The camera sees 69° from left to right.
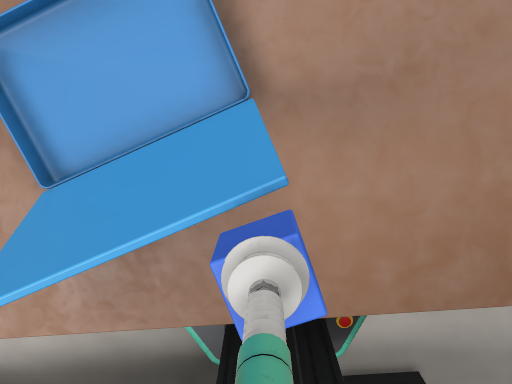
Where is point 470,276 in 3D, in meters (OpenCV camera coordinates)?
(0.270, 0.106, 0.464)

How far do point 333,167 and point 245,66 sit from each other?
0.506ft

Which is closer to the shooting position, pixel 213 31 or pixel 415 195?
pixel 213 31

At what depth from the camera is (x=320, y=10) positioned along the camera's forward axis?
0.402m

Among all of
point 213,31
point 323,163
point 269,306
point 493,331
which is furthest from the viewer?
point 493,331

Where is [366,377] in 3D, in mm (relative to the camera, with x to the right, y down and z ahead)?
(402, 674, 1342)

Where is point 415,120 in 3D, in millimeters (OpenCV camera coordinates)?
(184, -82, 425)

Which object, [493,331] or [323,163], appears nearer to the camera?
[323,163]

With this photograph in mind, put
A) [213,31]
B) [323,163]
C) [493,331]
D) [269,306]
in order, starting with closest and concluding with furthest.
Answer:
1. [269,306]
2. [213,31]
3. [323,163]
4. [493,331]

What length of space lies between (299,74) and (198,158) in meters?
0.173

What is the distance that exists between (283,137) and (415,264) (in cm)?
23.0

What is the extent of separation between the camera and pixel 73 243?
0.282 meters

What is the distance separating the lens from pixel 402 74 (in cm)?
41.5

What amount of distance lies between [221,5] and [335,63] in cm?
14.0

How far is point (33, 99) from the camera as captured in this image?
422 mm

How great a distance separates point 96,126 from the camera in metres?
0.428

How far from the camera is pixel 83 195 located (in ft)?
1.170

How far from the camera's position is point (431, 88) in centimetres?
41.8

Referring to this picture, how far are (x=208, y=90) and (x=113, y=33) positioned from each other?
0.120m

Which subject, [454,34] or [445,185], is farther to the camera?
[445,185]

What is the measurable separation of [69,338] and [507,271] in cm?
142.2

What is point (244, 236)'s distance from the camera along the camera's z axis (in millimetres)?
206

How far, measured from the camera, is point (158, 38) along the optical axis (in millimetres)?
407
